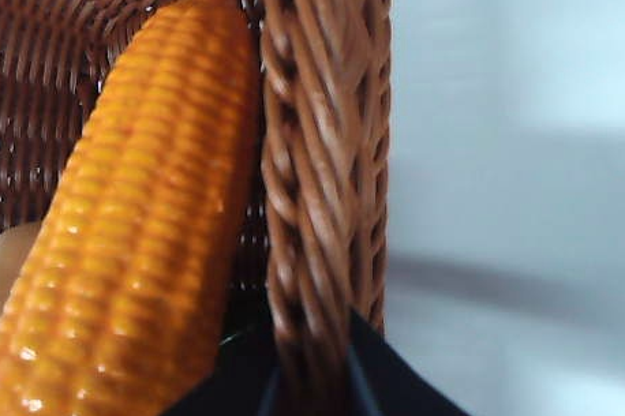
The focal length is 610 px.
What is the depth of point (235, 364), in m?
0.10
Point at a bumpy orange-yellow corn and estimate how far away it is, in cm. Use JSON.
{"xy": [105, 333], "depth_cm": 12.8}
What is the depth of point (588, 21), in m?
0.19
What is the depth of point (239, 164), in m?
0.16
